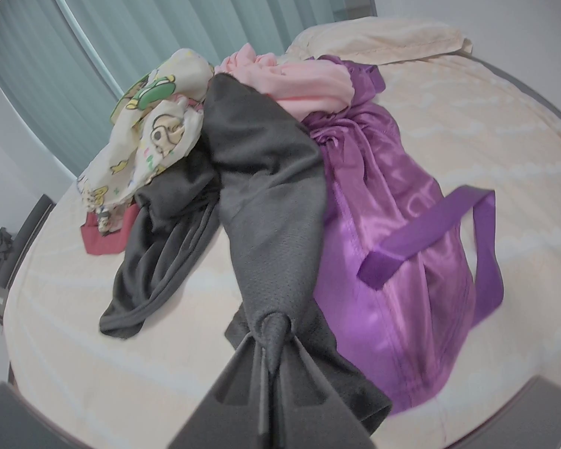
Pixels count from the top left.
* **nearest to cam (pixel 167,153|pixel 413,259):** pixel 413,259
* **range to pixel 267,149 (m):** 0.14
* **pixel 126,167 distance from viewpoint (m):** 0.15
* **camera-to-pixel 125,95 distance (m):** 0.18
* **pixel 151,192 z-depth (m):** 0.15
* **camera depth of pixel 308,262 (m):** 0.10
